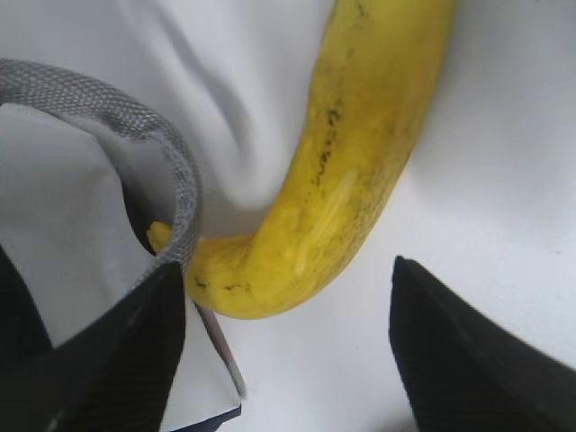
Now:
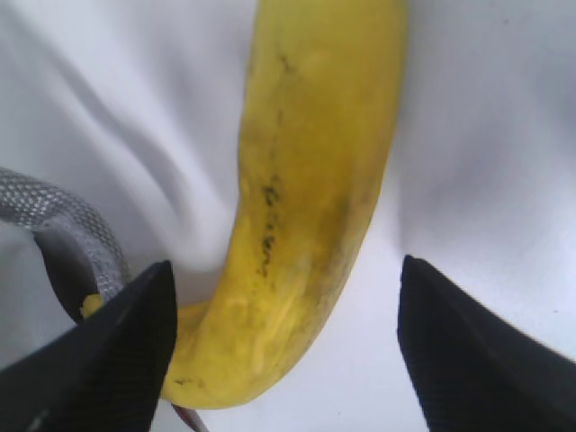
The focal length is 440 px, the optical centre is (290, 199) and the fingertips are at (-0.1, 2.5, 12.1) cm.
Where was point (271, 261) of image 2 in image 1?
[325, 172]
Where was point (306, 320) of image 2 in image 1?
[345, 230]
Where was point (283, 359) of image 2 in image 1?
[321, 265]
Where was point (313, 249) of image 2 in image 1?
[360, 162]
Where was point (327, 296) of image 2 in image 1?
[364, 213]
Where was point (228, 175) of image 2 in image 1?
[291, 120]
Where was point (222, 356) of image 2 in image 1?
[270, 260]
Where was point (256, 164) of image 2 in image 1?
[324, 92]
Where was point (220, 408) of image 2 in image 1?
[257, 317]
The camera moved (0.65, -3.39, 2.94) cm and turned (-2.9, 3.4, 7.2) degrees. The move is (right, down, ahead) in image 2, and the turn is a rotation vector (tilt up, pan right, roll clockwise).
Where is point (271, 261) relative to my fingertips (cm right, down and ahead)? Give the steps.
Match in image 1: (325, 172)
Lens distortion: small
Corrected for the turn = (325, 172) rotated by (2.9, -3.4, -7.2) degrees = (294, 147)
Shift in y = 147 - 261 = -114 px
Pixels from centre = 147 - 199 = -52 px
Depth = (focal length · move down - pixels from centre · move ahead) / shift = (440 · (-3.39) - (-52) · 2.94) / (-114) = (-1491.6 - (-152.88)) / (-114) = -1338.72 / (-114) = 11.7 cm
Right of the camera = (x - centre x) · depth / focal length = (271 - 290) · 11.7 / 440 = -0.5 cm
Down from the camera = (y - centre y) · depth / focal length = (261 - 199) · 11.7 / 440 = 1.6 cm
Offset = (right, down, depth) - fingertips = (-0.5, 1.6, 11.7) - (-0.1, 2.5, 12.1) = (-0.4, -0.9, -0.4) cm
Between the fingers? yes
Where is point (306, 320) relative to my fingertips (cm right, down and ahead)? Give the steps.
Match in image 1: (345, 230)
Lens distortion: small
Corrected for the turn = (345, 230) rotated by (2.9, -3.4, -7.2) degrees = (321, 202)
Shift in y = 202 - 320 = -118 px
Pixels from centre = 202 - 199 = 3 px
Depth = (focal length · move down - pixels from centre · move ahead) / shift = (440 · (-3.39) - 3 · 2.94) / (-118) = (-1491.6 - 8.82) / (-118) = -1500.42 / (-118) = 12.7 cm
Right of the camera = (x - centre x) · depth / focal length = (306 - 290) · 12.7 / 440 = 0.5 cm
Down from the camera = (y - centre y) · depth / focal length = (320 - 199) · 12.7 / 440 = 3.5 cm
Offset = (right, down, depth) - fingertips = (0.5, 3.5, 12.7) - (-0.1, 2.5, 12.1) = (0.6, 1.0, 0.6) cm
Between the fingers? maybe
